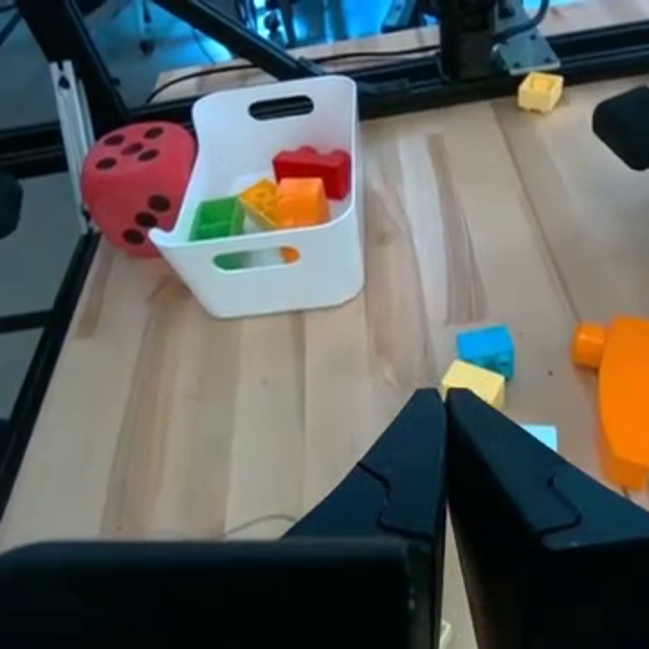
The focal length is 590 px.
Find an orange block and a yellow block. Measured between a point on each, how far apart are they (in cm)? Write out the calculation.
Orange block: at (626, 348), depth ≈ 33.6 cm
Yellow block: at (466, 370), depth ≈ 34.0 cm
Difference across the image ≈ 9.3 cm
Depth difference = 34.0 − 33.6 = 0.4 cm
Total distance = √(difference across the image² + depth difference²) = √(9.3² + 0.4²) = 9.3 cm
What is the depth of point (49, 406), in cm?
40.0
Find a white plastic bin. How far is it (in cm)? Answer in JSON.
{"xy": [314, 282], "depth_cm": 40.7}
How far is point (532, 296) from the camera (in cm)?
41.2
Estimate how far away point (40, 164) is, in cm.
59.7
